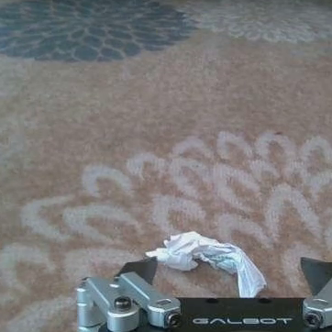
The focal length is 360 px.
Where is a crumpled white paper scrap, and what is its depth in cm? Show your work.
Location: (203, 255)
Edges: (165, 240), (266, 283)
Size in the image = sqrt((266 - 165)**2 + (283 - 240)**2) = 110 px
True size ~ 7.3 cm
Distance from the camera = focal length * true size / size in the image = 360 * 7.3 / 110 = 23.9 cm
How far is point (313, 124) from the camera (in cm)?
40.2
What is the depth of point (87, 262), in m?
0.24
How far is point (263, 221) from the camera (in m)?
0.28
